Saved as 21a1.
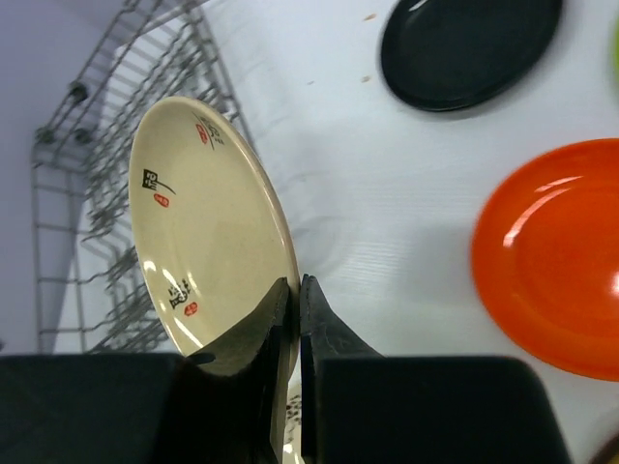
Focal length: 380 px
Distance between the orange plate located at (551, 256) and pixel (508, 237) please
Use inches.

Approximately 1.1 inches.

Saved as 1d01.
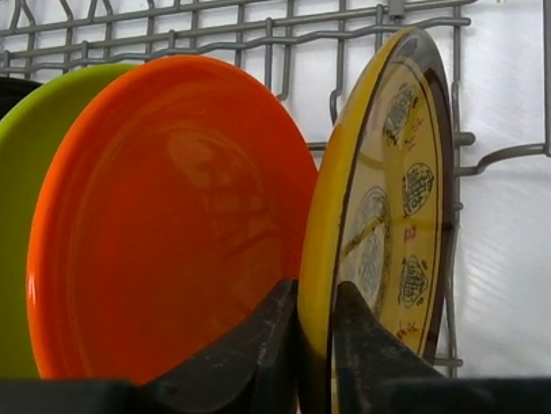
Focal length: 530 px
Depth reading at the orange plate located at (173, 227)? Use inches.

Maybe 7.1 inches.

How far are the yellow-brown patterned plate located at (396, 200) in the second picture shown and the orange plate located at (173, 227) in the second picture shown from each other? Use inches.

My estimate is 3.2 inches.

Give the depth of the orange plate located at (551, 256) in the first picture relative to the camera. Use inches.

It's about 10.3 inches away.

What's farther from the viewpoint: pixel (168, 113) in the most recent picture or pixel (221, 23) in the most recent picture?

Probably pixel (221, 23) in the most recent picture.

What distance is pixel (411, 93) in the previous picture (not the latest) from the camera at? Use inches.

Approximately 13.5 inches.

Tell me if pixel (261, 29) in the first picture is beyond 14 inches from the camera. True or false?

True.

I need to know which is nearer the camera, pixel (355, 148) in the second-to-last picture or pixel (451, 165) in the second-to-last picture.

Pixel (451, 165) in the second-to-last picture is in front.

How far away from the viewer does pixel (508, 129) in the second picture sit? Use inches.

9.3 inches or so.

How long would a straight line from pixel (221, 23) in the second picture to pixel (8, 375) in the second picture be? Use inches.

I'd say 8.7 inches.

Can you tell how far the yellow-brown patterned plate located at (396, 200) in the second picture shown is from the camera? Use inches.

The camera is 7.7 inches from the yellow-brown patterned plate located at (396, 200) in the second picture shown.

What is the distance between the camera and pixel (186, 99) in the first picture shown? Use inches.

Estimated at 6.4 inches.

